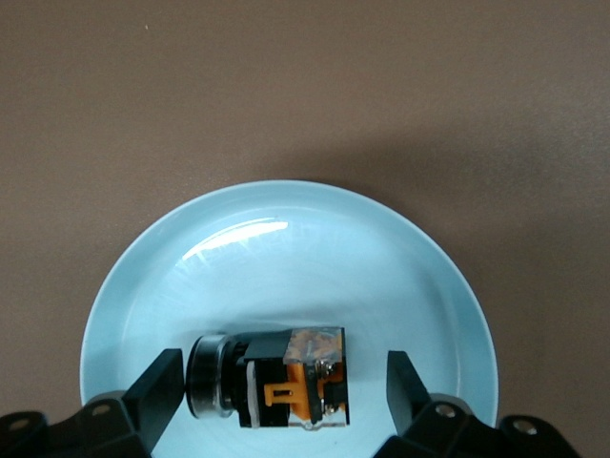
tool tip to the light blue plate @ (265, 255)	5.3 cm
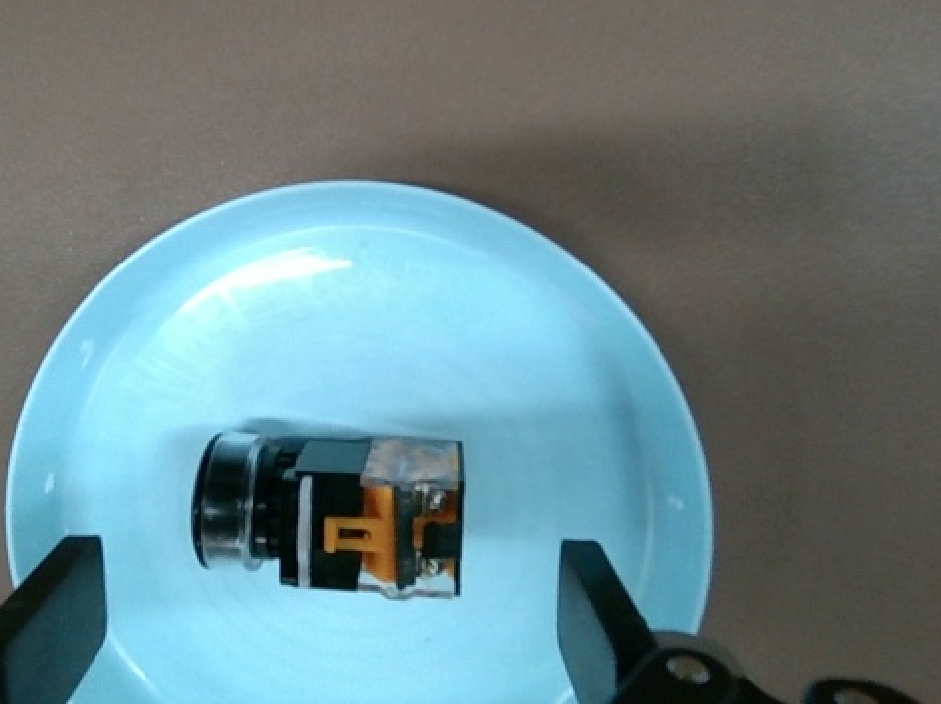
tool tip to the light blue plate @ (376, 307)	7.1 cm
